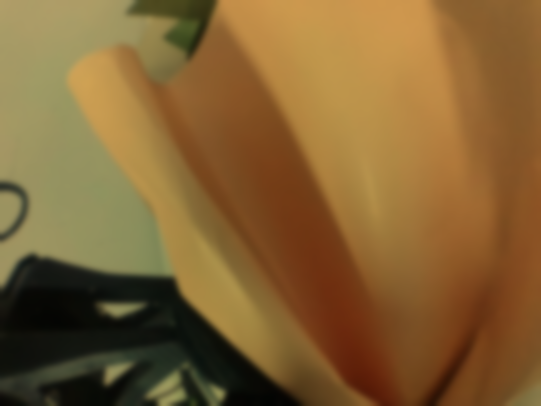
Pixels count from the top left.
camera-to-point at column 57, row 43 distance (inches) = 16.1
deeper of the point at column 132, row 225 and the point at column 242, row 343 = point at column 132, row 225
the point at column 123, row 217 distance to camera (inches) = 19.5
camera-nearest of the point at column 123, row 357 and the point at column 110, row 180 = point at column 123, row 357
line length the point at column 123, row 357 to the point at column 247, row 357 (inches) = 1.8
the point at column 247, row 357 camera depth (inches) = 3.1
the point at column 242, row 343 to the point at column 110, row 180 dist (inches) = 19.4
